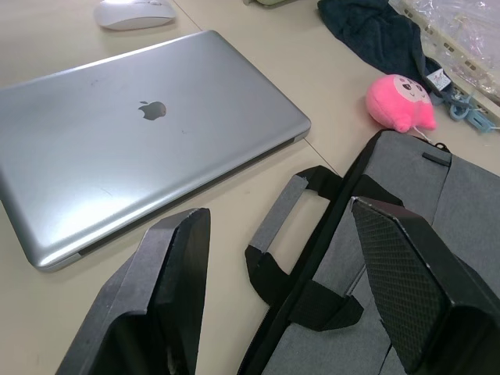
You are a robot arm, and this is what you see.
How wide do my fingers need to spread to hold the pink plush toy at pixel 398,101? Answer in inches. 3.0
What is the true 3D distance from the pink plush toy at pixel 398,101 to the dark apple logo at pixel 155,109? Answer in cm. 29.8
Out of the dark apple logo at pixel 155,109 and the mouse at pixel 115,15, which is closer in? dark apple logo
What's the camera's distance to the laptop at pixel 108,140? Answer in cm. 32.3
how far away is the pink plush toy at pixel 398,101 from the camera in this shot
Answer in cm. 38.1
